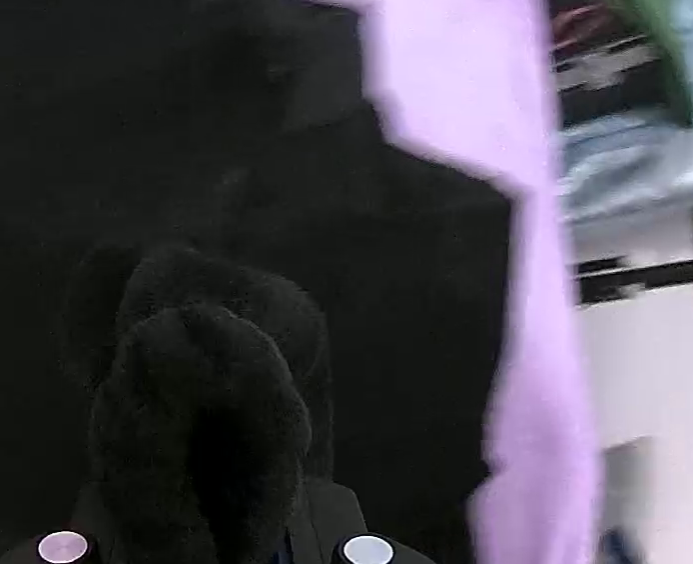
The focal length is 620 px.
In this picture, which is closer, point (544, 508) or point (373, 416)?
point (373, 416)

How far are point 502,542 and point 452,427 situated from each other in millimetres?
127

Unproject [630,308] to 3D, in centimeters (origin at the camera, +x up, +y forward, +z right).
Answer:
(-4.5, 103.4, 52.4)

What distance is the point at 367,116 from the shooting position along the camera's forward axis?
1.320 ft

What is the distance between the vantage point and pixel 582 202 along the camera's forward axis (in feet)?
3.215

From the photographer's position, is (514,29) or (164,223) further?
(514,29)

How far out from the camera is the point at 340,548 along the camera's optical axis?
0.251 ft

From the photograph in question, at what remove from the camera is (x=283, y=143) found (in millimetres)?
352

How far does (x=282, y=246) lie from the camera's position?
0.347 m

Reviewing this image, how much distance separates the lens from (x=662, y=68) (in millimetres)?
786

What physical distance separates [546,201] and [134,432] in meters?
0.602

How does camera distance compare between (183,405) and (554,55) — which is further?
(554,55)

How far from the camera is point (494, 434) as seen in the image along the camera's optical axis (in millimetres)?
456

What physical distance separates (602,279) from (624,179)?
0.257 metres

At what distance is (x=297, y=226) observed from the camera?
356mm

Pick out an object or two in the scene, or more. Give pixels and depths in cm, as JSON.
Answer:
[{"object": "black garment", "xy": [21, 199], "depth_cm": 24.0}]

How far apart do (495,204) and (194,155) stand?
0.889ft

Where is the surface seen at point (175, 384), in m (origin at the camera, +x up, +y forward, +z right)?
(-0.013, 0.072, -0.021)
